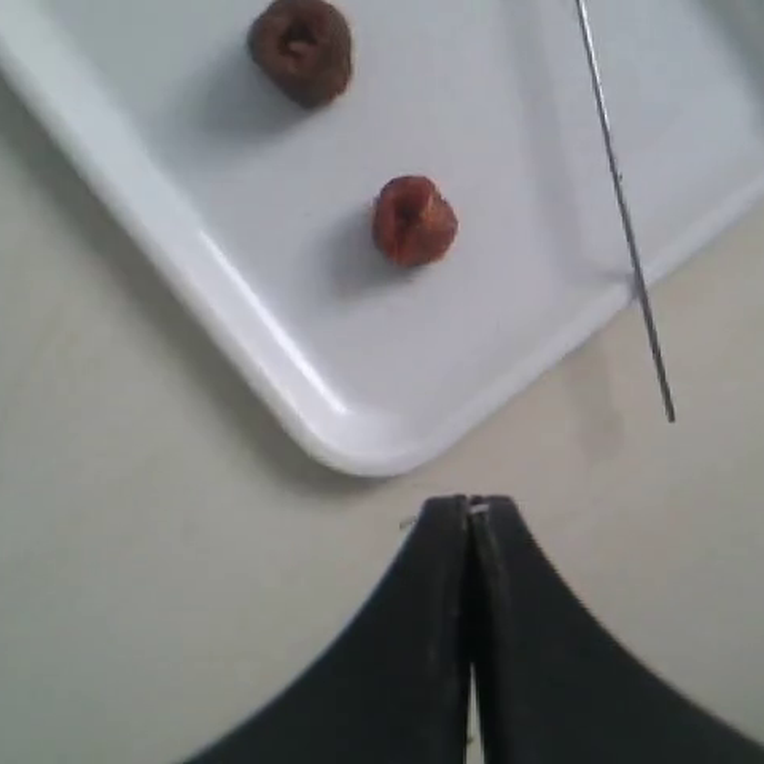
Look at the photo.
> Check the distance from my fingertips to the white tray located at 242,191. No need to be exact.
150 millimeters
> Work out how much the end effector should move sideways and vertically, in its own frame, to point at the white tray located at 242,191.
left by 65 millimeters and up by 34 millimeters
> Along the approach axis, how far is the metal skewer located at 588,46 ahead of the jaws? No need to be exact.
147 millimeters
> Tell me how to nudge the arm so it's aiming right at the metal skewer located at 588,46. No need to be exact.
right by 36 millimeters and up by 73 millimeters
